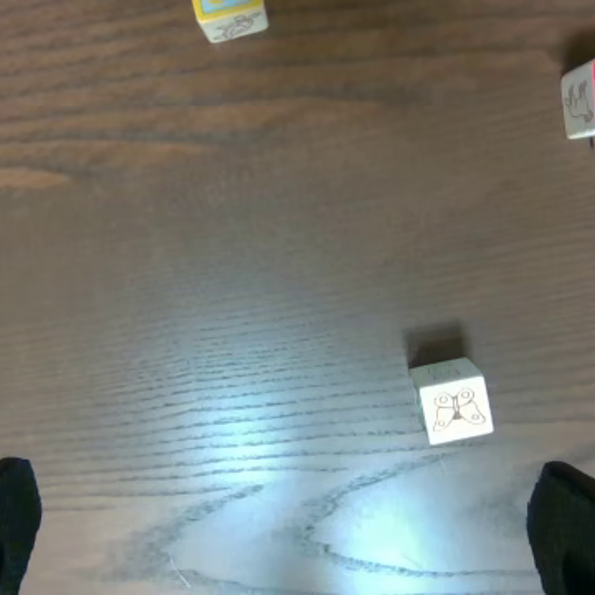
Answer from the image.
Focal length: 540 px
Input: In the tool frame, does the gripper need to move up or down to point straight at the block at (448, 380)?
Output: Down.
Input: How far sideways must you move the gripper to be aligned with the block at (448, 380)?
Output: Right 79 mm.
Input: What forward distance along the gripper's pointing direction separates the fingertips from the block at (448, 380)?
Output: Approximately 135 mm.
